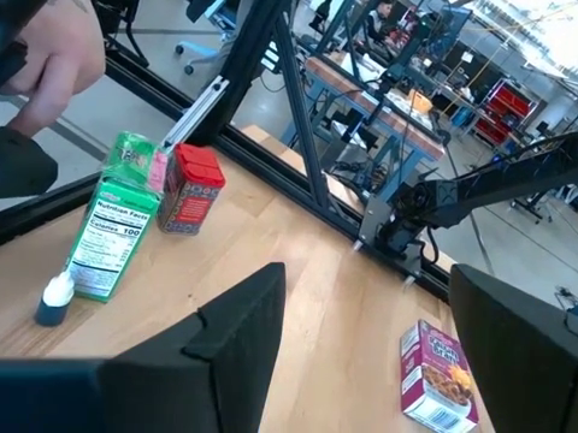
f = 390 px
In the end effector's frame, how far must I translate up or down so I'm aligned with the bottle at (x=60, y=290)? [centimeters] down 9.4 cm
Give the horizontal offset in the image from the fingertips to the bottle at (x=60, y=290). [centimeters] left 20.8 cm
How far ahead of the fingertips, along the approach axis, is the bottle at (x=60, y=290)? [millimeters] 146 mm
